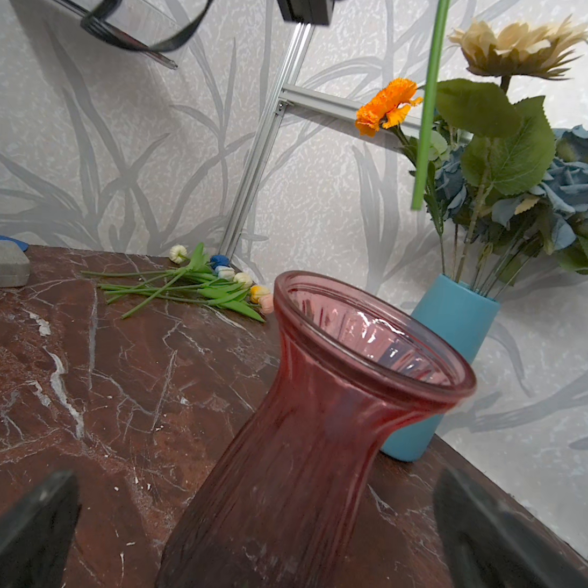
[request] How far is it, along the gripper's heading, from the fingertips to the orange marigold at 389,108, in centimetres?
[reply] 39.5cm.
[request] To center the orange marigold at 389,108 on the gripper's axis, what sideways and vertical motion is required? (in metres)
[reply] 0.165m right / 0.063m up.
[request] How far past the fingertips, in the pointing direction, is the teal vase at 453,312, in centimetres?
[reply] 28.6cm.
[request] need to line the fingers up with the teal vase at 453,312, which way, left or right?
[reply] Right.
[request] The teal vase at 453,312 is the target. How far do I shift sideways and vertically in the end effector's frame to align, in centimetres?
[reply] 23.2cm right / 12.9cm down.
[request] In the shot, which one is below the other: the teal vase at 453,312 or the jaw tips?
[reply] The jaw tips.
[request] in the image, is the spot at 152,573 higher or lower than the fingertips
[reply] Lower.
